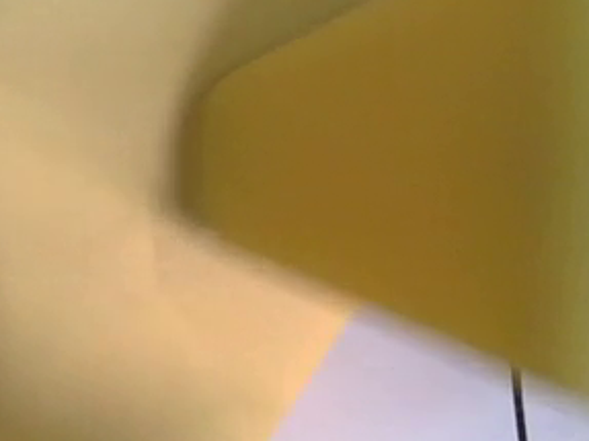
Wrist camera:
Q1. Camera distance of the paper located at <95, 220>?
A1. 8.5 cm

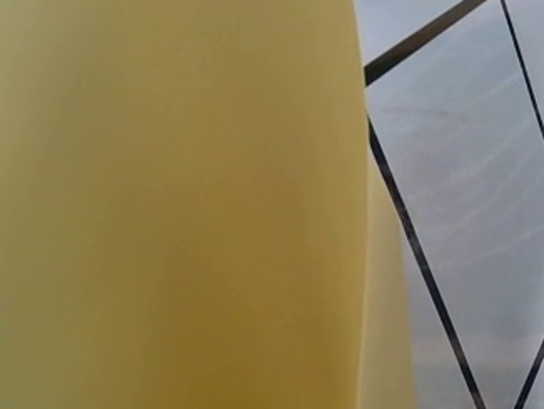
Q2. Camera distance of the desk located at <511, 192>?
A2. 19.2 cm

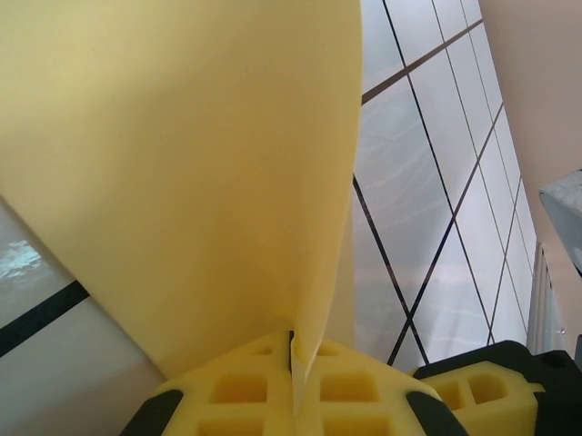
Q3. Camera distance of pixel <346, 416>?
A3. 5.8 cm

